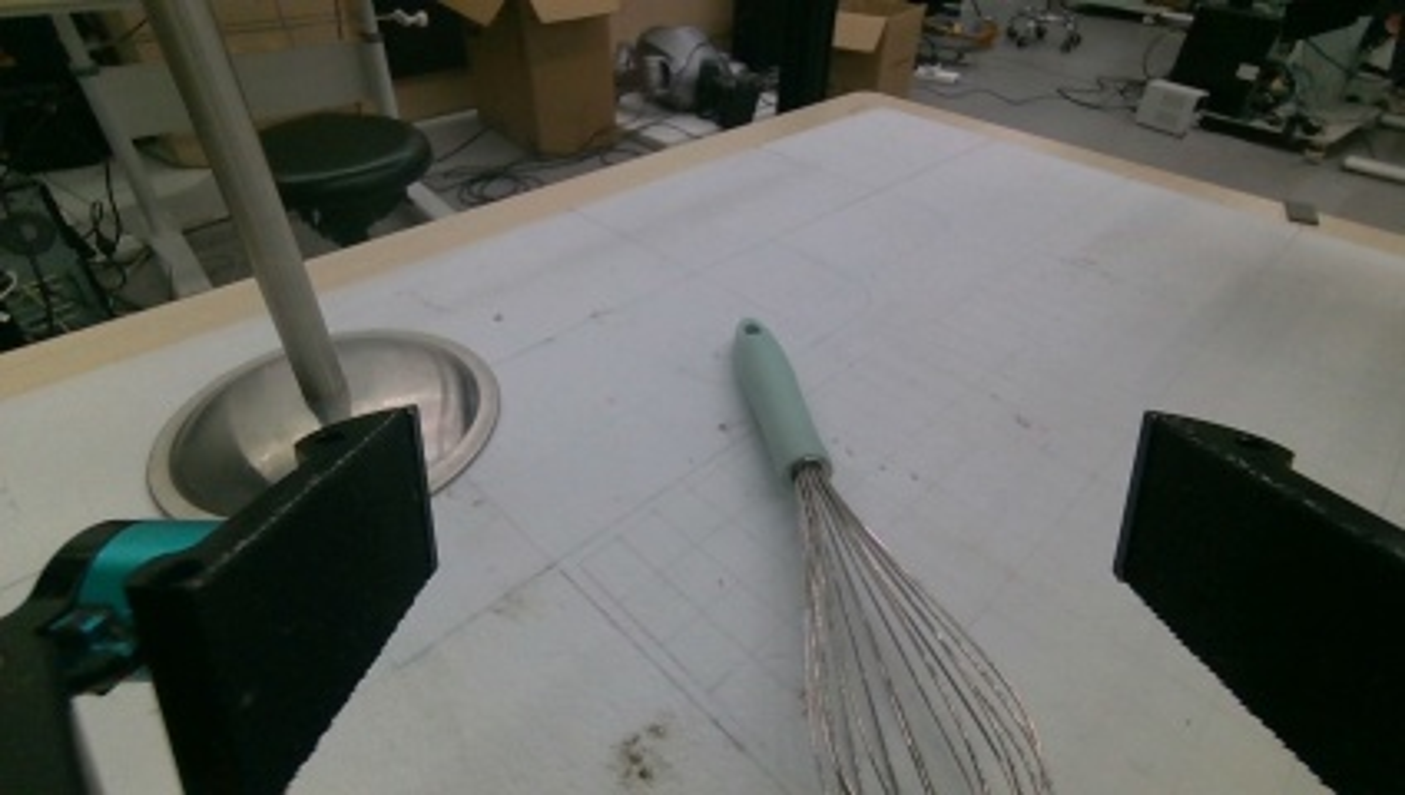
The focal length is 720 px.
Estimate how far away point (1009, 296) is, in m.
0.445
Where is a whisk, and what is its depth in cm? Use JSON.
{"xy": [919, 720], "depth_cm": 23.0}
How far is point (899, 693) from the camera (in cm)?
23.6
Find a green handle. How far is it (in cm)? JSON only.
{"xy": [767, 382], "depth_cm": 33.3}
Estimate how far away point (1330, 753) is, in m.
0.064
